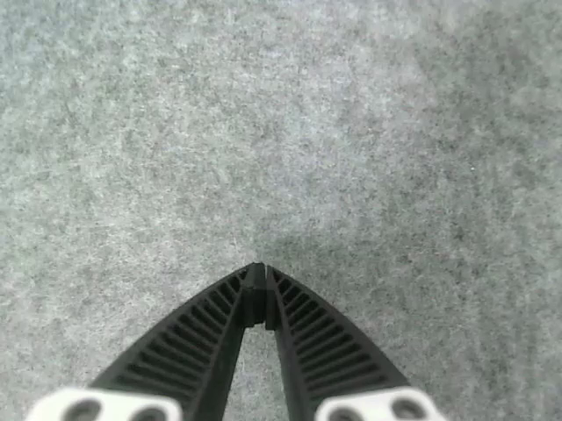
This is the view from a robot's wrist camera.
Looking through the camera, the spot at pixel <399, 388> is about 7.5 centimetres away.
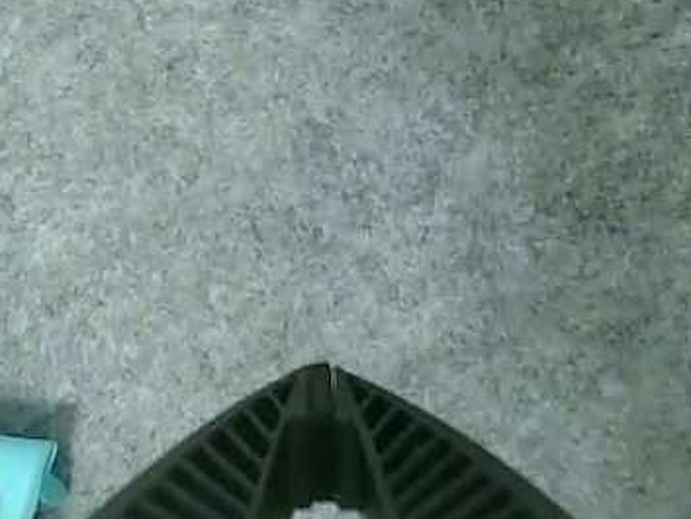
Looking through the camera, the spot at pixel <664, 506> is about 26.6 centimetres away.
